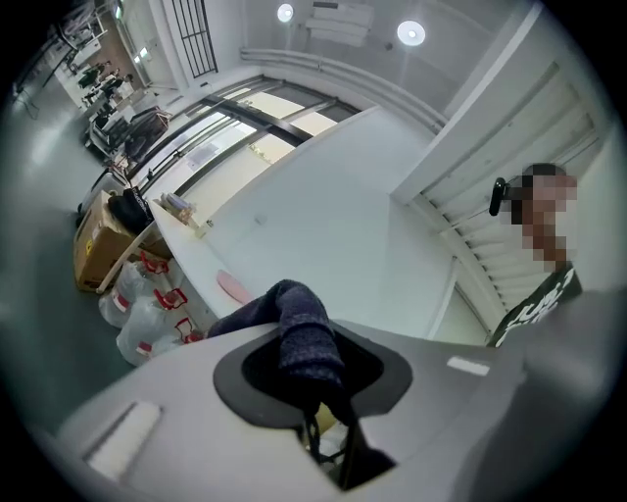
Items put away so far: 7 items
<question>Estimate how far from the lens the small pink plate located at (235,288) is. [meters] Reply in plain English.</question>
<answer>The depth is 0.74 meters.</answer>
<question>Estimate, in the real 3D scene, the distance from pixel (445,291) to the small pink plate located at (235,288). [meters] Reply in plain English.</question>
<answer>Best guess: 2.00 meters.</answer>
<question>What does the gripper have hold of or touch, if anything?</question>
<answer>a dark, soft cloth-like item</answer>
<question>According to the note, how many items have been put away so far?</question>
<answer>7 items</answer>
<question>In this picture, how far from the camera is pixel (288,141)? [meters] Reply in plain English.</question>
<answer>2.01 meters.</answer>
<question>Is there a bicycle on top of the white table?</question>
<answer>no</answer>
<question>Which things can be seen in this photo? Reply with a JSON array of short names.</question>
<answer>["dark cloth", "cardboard box", "clear plastic jugs with red handles", "pink flat object", "white table", "window", "ceiling lights", "person with blurred face"]</answer>
